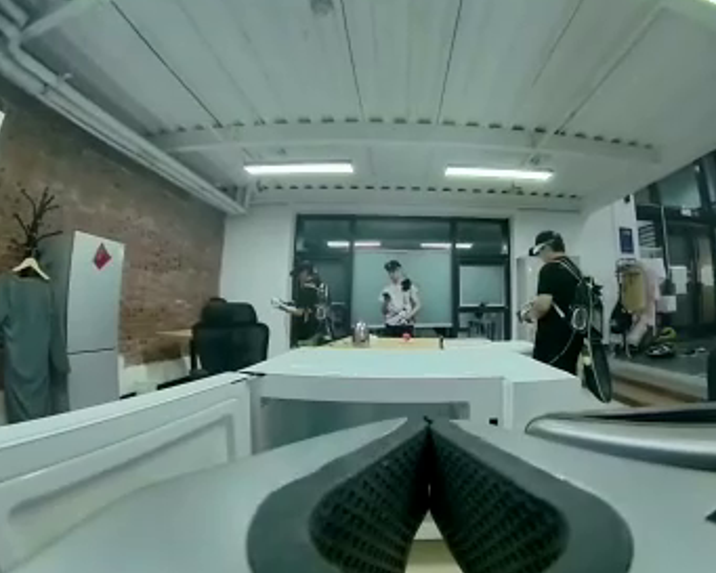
Pixel (345, 91) has a depth from the camera of 246 centimeters.
Relative to the camera, pixel (446, 284) is deeper than pixel (689, 72) by 320 centimeters.
From the camera's viewpoint, the closer of pixel (620, 345) and pixel (200, 89) is pixel (200, 89).
